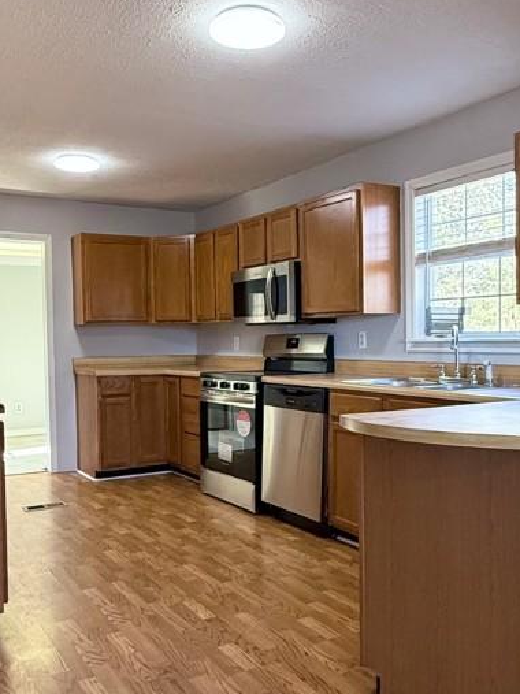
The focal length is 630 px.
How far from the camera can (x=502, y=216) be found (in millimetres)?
3414

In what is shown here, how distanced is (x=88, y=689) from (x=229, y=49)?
2536mm

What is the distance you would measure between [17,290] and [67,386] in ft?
9.12

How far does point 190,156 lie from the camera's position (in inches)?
172

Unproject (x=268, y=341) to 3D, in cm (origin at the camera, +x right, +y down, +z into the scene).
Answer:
(7, -4, 505)

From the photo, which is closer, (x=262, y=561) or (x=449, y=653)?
(x=449, y=653)

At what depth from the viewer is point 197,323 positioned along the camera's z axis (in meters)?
6.16

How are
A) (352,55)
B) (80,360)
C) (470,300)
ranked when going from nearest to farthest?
1. (352,55)
2. (470,300)
3. (80,360)

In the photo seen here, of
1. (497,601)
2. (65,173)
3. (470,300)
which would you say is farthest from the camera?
(65,173)

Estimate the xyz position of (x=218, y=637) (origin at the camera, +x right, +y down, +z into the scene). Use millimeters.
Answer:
(-160, 1107, 2372)

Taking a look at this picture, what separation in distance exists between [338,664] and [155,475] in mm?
3383

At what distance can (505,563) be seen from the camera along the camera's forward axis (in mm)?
1553

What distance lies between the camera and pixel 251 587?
112 inches

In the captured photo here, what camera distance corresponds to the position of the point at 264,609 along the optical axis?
261cm

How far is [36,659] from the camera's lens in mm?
2210

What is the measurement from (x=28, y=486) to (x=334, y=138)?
347cm

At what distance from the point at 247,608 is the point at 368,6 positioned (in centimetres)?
243

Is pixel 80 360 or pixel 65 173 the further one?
pixel 80 360

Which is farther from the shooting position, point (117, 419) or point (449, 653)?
point (117, 419)

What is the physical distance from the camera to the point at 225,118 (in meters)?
3.62

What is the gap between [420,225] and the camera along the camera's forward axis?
3894mm

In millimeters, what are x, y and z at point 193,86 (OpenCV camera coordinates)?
(-330, -1281, 3150)

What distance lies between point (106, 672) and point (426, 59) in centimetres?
282
